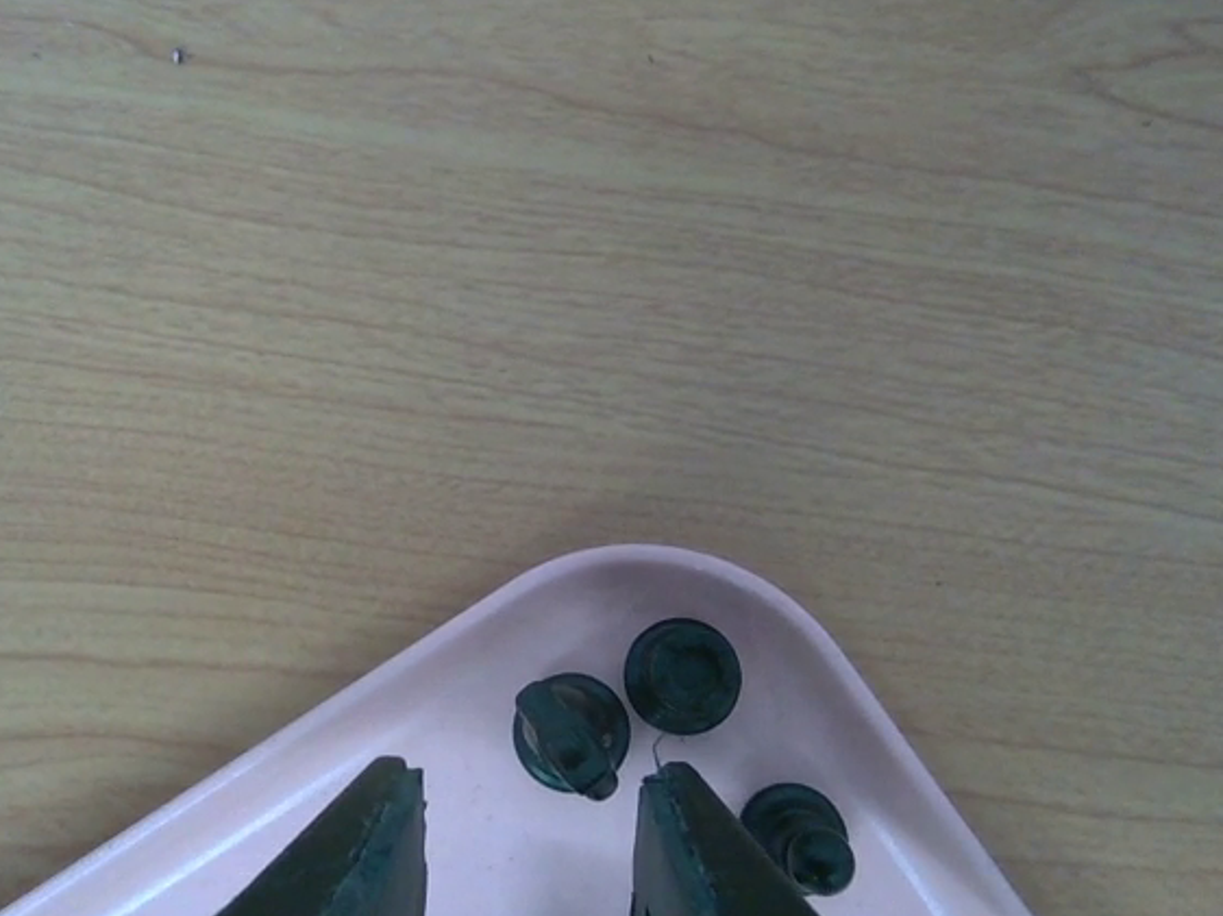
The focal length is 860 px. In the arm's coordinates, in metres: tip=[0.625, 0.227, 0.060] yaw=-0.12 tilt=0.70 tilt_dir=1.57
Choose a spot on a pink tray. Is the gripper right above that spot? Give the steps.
Pink tray: at (529, 862)
Going straight down, the gripper lands at: (555, 793)
Gap right in the image ≈ -0.006 m
Gap up in the image ≈ -0.011 m
Image right, in the arm's axes = (cos(yaw), sin(yaw)) = (cos(-0.12), sin(-0.12)) = (0.993, -0.120)
Image up, in the arm's axes = (-sin(yaw), cos(yaw)) = (0.120, 0.993)
Move = gap right × image right + gap up × image up = -0.006 × (0.993, -0.120) + (-0.011) × (0.120, 0.993) = (-0.007, -0.010) m
New position = tip + move = (0.625, 0.227) + (-0.007, -0.010) = (0.618, 0.217) m
Length of the move = √((-0.007)² + (-0.010)²) = 0.012 m
Lined up (within 0.02 m)? 0.012 < 0.02, so yes
